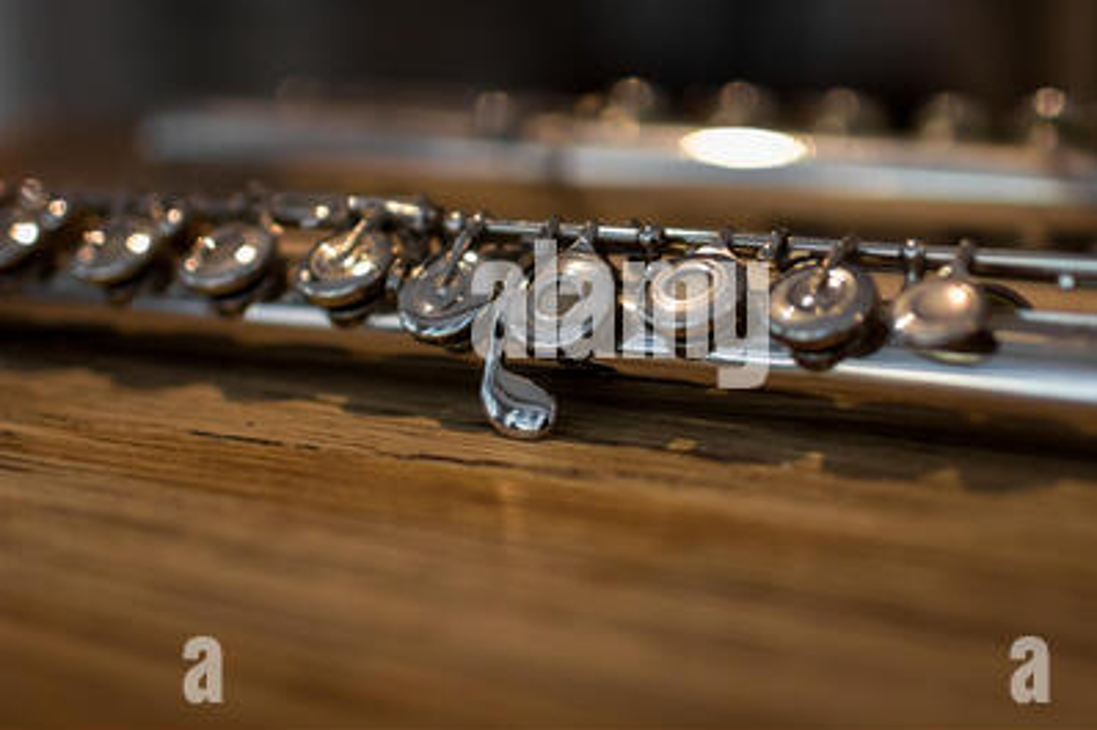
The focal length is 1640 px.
How wide is the flute lever at (514, 389), for grasping purposes? A rough figure will do. Answer in a sentence. -> The breadth of the flute lever at (514, 389) is about 9 millimetres.
